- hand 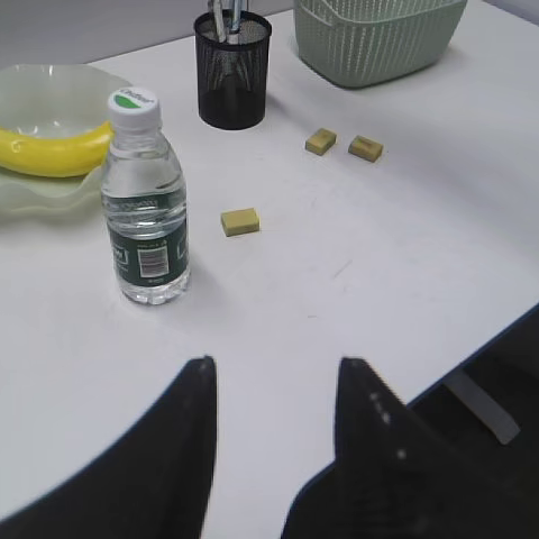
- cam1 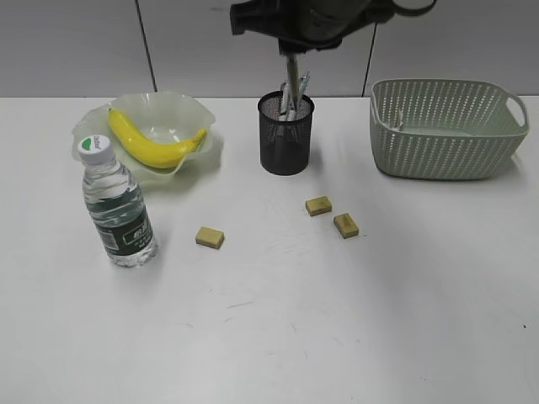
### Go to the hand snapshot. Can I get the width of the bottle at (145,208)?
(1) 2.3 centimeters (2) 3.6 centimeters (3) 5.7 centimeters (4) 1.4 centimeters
3

